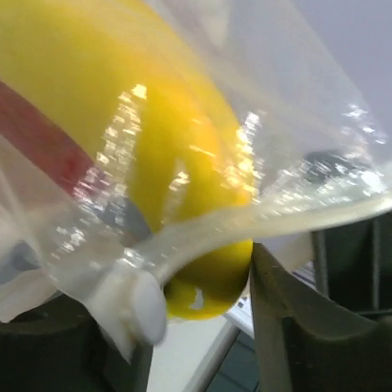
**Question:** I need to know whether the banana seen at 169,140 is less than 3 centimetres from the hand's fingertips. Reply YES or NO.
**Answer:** NO

